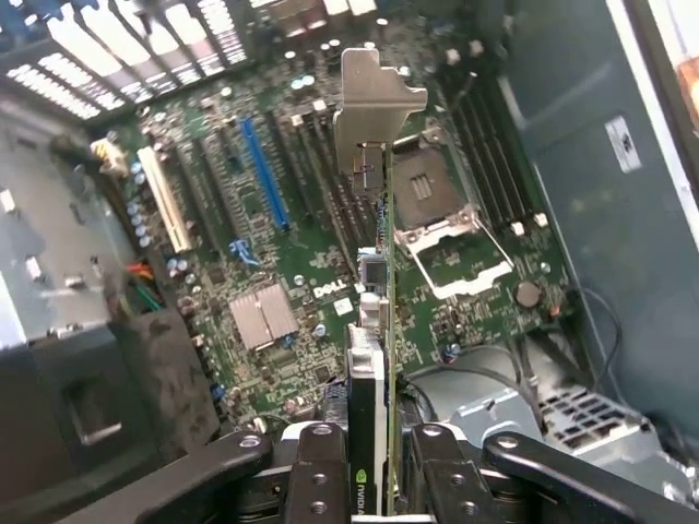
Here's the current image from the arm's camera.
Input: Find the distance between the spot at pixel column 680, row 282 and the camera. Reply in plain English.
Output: About 0.237 metres.
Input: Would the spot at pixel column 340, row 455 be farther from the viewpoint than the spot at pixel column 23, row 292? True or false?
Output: False.
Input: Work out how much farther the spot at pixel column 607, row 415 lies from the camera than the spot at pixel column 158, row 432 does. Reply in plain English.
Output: That's about 0.067 metres.
